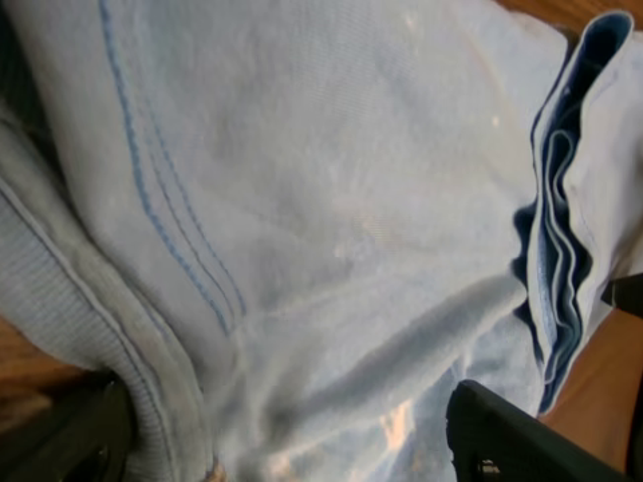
### How much distance separates the camera from pixel (490, 383)? No need to be exact.
Approximately 19 centimetres

### Using depth, how far is pixel (490, 383) from pixel (200, 442)? No need to be exact.
Approximately 14 centimetres

### From the camera's point of view, is pixel (200, 442) or pixel (583, 287) farther away?
Pixel (583, 287)

### From where the camera is, is pixel (365, 240) the more distant one compared to pixel (111, 322)? Answer yes or no.
Yes

### Find the distance between pixel (83, 153) and the camera. No need to be exact.
Approximately 7 centimetres

### For this image, determine the depth of pixel (393, 438). No need to be exact.
Approximately 16 centimetres

